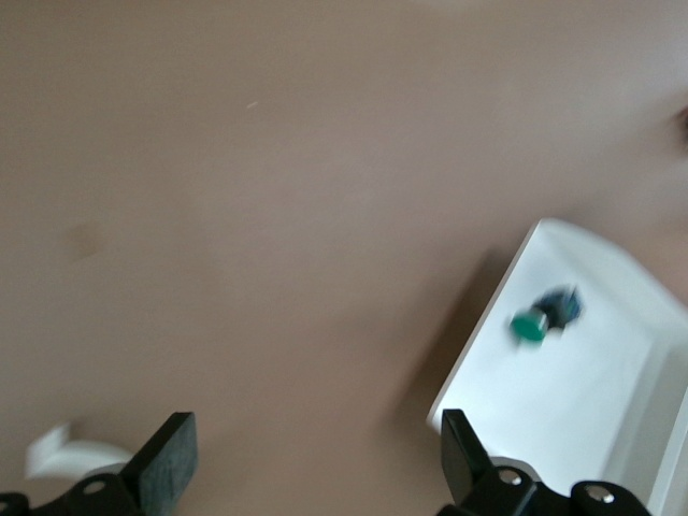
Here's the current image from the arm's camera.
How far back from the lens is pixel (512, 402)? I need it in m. Looks like 0.461 m.
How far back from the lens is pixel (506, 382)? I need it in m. Looks like 0.461 m.
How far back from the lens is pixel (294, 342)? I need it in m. Looks like 0.444 m.
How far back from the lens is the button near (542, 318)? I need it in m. Looks like 0.448 m.
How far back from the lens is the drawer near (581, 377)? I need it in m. Looks like 0.493 m.
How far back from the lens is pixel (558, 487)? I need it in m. Looks like 0.456 m.
